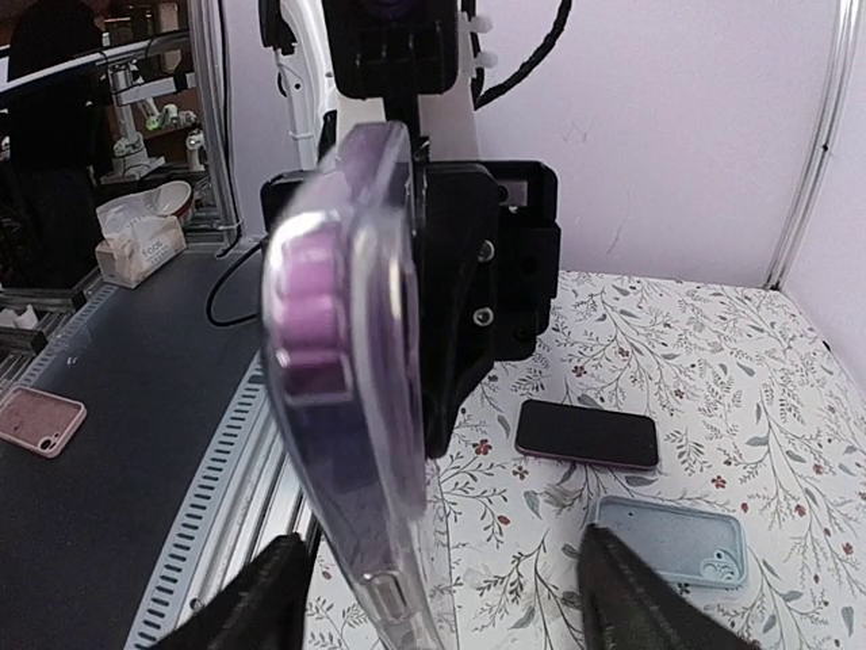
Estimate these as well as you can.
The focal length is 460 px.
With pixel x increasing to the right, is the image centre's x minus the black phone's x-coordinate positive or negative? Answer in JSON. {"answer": "negative"}
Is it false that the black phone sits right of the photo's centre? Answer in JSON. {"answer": "no"}
